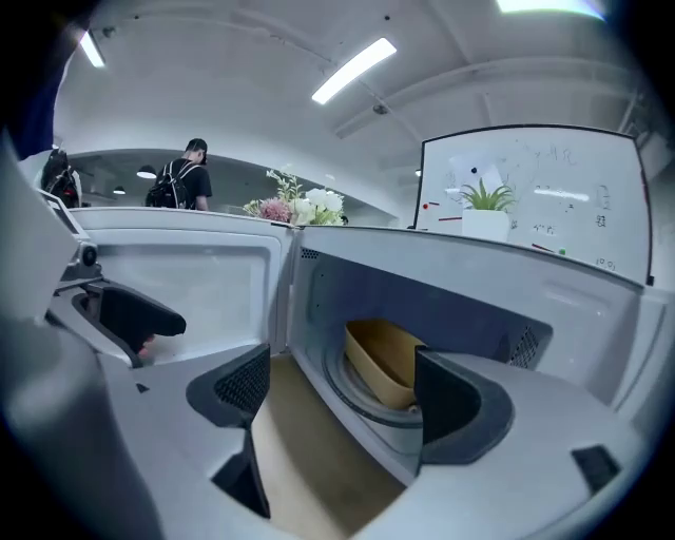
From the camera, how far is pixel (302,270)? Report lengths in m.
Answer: Roughly 0.26 m.
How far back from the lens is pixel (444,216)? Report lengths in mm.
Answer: Roughly 705 mm.
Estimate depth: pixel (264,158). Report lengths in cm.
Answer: Roughly 246 cm.
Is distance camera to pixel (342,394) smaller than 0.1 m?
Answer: No.
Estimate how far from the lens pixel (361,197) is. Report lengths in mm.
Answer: Roughly 3767 mm.
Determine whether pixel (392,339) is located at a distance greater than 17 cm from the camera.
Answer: Yes.
